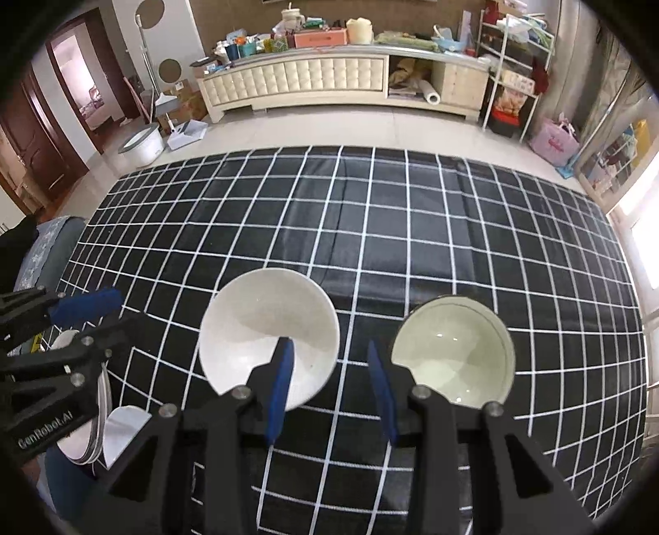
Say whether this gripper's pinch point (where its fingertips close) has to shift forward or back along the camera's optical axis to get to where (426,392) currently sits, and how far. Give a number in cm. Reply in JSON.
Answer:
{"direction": "back", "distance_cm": 5.7}

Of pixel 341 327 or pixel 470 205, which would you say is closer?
pixel 341 327

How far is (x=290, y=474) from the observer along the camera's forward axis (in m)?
0.162

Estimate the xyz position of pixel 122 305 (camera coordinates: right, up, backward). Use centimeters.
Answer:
(-27.3, -3.5, -24.8)

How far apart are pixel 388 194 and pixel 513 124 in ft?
4.632

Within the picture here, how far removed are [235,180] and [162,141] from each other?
1.481m

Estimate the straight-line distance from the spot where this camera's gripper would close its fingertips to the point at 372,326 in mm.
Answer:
96

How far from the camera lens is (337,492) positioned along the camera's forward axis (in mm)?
152

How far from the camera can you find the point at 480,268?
0.234 meters

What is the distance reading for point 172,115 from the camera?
1.112 meters

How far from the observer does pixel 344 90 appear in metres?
1.084

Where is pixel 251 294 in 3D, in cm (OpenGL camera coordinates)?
(-6.3, -1.2, -19.4)

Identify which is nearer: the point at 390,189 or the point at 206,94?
the point at 390,189

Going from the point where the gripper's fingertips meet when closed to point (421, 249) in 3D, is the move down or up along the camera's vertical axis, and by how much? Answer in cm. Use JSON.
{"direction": "up", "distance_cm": 6.8}

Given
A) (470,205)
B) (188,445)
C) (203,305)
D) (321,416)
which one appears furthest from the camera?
(470,205)

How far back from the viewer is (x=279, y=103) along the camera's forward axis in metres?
1.171

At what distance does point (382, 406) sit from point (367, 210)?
0.235 metres

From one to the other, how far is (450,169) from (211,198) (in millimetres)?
343

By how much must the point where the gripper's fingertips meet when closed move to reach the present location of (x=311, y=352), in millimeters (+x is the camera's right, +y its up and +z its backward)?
(-17, -25, -75)

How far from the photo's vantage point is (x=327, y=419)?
184 millimetres

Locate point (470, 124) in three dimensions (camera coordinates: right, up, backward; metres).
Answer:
(0.814, 0.893, -1.086)

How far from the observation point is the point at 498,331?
0.158m

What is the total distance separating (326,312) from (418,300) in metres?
0.099

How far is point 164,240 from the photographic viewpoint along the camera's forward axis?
290 millimetres

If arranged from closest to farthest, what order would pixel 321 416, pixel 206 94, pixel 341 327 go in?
pixel 321 416
pixel 341 327
pixel 206 94

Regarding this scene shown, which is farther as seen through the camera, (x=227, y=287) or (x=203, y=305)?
(x=203, y=305)

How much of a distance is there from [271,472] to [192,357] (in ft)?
0.435
